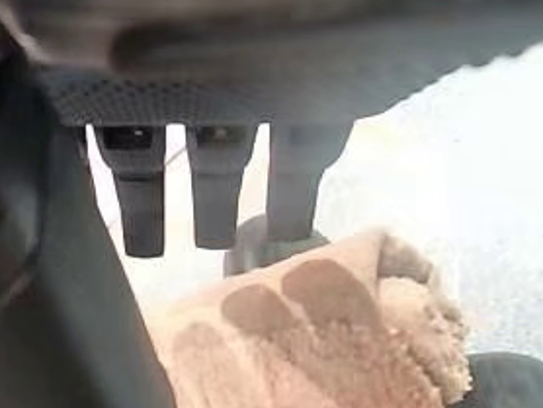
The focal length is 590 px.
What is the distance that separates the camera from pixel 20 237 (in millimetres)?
58

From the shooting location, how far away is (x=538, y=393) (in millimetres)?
551

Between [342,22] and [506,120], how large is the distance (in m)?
0.730

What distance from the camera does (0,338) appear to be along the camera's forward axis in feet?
0.191

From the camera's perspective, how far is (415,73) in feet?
0.228

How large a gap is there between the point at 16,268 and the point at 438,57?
4.9 cm

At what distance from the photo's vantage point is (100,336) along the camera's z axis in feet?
0.232

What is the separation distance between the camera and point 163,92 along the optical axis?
6.9 centimetres

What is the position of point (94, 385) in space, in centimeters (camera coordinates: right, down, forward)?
(-2.2, 2.3, 7.0)

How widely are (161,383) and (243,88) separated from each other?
4.7cm

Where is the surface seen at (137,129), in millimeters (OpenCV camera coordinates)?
(-22, -12, 95)

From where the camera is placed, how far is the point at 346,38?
0.062 metres

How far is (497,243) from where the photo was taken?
655mm

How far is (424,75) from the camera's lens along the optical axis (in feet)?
0.231

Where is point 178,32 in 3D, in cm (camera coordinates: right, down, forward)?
(-0.9, -1.6, 5.9)
